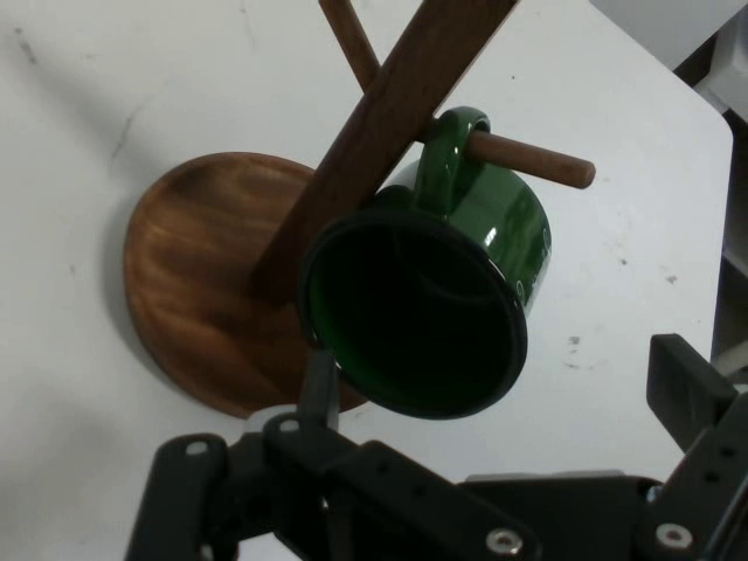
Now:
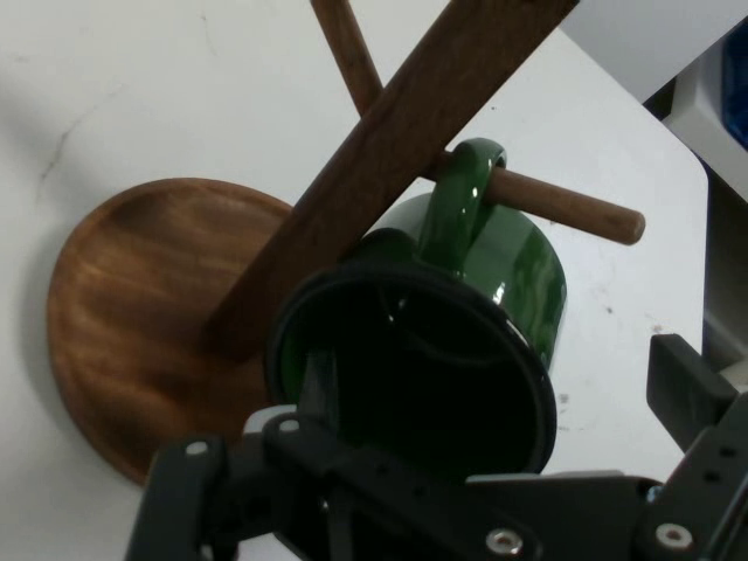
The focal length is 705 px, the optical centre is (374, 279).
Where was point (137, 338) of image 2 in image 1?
[195, 284]
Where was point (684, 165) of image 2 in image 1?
[709, 124]
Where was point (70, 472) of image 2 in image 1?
[147, 390]
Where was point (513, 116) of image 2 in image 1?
[534, 84]
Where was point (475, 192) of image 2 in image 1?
[456, 150]
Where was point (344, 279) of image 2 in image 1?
[356, 228]
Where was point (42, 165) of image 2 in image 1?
[113, 145]
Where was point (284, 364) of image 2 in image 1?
[313, 300]
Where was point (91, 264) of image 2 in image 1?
[157, 225]
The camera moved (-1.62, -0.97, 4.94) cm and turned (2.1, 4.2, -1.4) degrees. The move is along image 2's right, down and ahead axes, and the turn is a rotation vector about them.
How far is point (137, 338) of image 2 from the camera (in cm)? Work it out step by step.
Match in image 1: (195, 284)
Lens distortion: small
Without the rotation = (195, 284) rotated by (-2.1, -4.2, 1.4) degrees = (138, 305)
Shift in y = 305 − 338 = -33 px
Pixels from centre = 305 − 279 = 26 px
Depth = (focal length × move down − pixels from centre × move ahead) / shift = (705 × (-0.97) − 26 × 4.94) / (-33) = (-683.85 − 128.44) / (-33) = -812.29 / (-33) = 24.6 cm
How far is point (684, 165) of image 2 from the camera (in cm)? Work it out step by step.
Match in image 1: (709, 124)
Lens distortion: small
Without the rotation = (709, 124) rotated by (-2.1, -4.2, 1.4) degrees = (649, 163)
Shift in x = 649 − 684 = -35 px
Pixels from centre = 649 − 374 = 275 px
Depth = (focal length × move right − pixels from centre × move ahead) / shift = (705 × (-1.62) − 275 × 4.94) / (-35) = (-1142.1 − 1358.5) / (-35) = -2500.6 / (-35) = 71.4 cm
